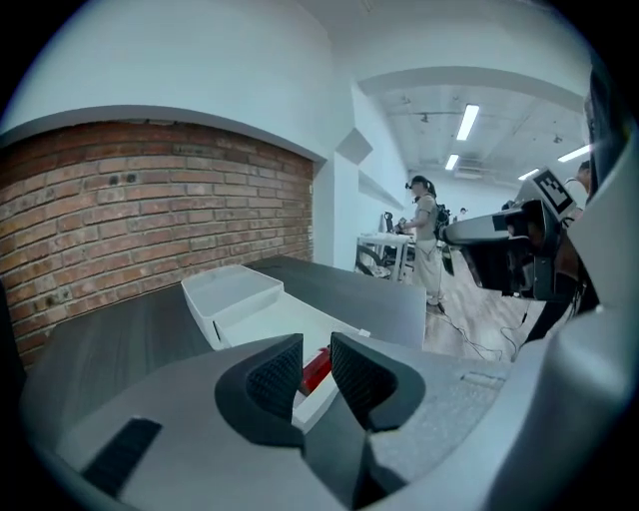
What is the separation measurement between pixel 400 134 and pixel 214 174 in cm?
413.5

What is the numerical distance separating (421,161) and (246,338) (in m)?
6.183

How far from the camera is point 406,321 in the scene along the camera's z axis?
33.7 centimetres

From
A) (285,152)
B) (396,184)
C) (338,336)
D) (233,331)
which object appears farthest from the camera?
(396,184)

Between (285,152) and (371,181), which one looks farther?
(371,181)

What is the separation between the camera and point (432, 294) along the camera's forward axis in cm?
164.3

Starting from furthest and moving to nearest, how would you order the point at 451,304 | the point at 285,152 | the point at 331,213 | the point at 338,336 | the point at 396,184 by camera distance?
1. the point at 396,184
2. the point at 451,304
3. the point at 331,213
4. the point at 285,152
5. the point at 338,336

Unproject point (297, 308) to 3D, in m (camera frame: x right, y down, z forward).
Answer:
(-0.049, 0.123, 0.337)

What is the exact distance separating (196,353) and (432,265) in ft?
7.076

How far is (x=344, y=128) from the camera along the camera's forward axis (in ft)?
2.808

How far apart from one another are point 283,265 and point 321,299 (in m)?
0.376

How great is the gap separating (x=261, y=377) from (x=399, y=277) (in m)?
2.573

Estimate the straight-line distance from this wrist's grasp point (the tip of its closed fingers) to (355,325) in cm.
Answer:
26.9

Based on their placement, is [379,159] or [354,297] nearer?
[354,297]

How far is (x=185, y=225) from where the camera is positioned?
1.665ft

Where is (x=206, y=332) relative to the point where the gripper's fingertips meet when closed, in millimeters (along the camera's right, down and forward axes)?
(-227, 97, 126)

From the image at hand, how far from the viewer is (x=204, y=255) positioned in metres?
0.595

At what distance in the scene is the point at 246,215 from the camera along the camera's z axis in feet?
2.424

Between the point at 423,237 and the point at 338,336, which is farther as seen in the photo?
the point at 423,237

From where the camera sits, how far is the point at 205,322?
0.738ft

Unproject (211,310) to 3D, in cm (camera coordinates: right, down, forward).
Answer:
(-20.7, 10.6, 24.6)

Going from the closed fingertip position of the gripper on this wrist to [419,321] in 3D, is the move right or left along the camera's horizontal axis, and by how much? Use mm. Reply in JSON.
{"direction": "right", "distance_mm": 258}

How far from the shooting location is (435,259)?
1.574m

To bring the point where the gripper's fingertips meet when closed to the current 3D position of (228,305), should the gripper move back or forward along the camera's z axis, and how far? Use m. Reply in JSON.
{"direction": "forward", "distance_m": 0.156}

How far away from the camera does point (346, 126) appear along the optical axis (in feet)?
2.766

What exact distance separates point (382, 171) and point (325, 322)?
2.564 metres

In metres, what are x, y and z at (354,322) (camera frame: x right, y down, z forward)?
(0.091, 0.166, 0.350)
